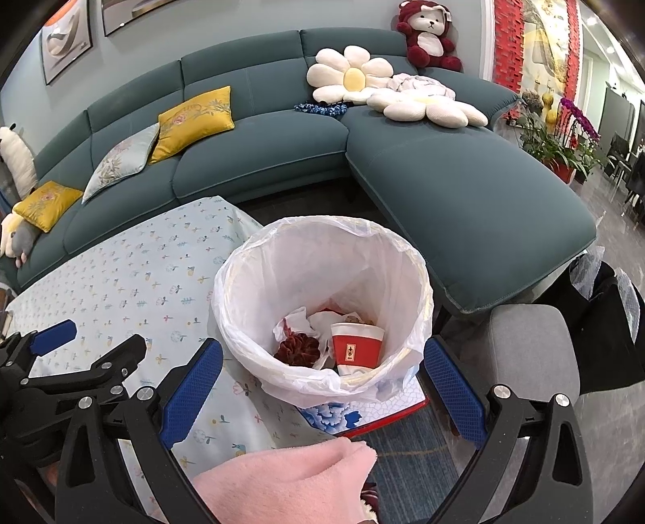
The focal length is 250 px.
**What's the range from the camera to the grey stool at pixel (x=531, y=346) (inches)? A rough figure will do.**
15

**distance from the white plastic bag at pixel (x=322, y=258) to the teal corner sofa at pixel (x=281, y=148) (inches)? A rough figure will do.**
24

**I'm trying to figure out if the red paper cup at pixel (x=357, y=348) or the teal corner sofa at pixel (x=281, y=148) is closer to the camera. Which?**
red paper cup

